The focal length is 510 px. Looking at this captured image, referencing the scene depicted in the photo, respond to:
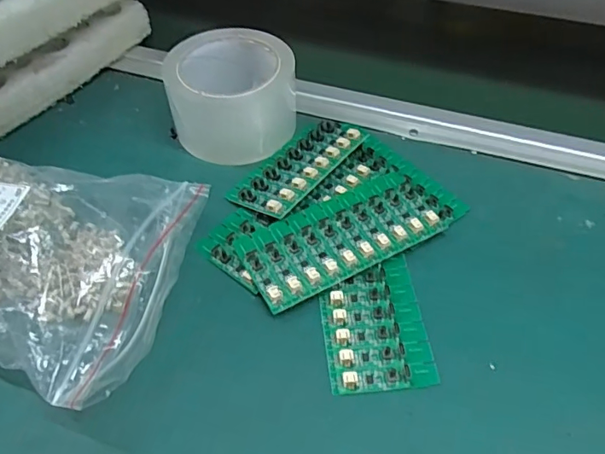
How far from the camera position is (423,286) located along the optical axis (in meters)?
0.34

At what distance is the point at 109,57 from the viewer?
510 mm

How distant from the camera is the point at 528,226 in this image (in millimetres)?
374

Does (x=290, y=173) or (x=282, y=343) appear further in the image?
(x=290, y=173)

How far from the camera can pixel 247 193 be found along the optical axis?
0.38 metres

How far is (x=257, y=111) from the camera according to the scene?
0.42m

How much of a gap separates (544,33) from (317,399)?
56.2cm

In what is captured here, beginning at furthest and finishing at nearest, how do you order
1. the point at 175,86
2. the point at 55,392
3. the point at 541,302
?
the point at 175,86 > the point at 541,302 > the point at 55,392

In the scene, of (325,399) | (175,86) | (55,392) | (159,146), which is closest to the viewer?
(55,392)

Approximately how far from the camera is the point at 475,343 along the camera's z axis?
0.31 meters

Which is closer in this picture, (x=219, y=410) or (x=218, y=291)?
(x=219, y=410)

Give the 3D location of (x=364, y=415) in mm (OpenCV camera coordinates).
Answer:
(35, 105, 283)

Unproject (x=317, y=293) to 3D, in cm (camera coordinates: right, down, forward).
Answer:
(0.9, 4.3, 32.7)

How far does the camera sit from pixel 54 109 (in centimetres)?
47.6

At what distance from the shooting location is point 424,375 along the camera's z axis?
0.29m

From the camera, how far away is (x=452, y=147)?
0.43 m

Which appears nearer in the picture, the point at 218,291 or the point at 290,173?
the point at 218,291

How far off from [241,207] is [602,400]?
261 millimetres

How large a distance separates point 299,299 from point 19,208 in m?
0.18

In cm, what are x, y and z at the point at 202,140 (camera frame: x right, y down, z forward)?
(-8.1, -7.0, 41.1)

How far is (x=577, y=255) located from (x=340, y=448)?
0.21 meters

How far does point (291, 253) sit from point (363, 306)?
59 mm

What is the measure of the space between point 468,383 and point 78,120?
38.8 centimetres
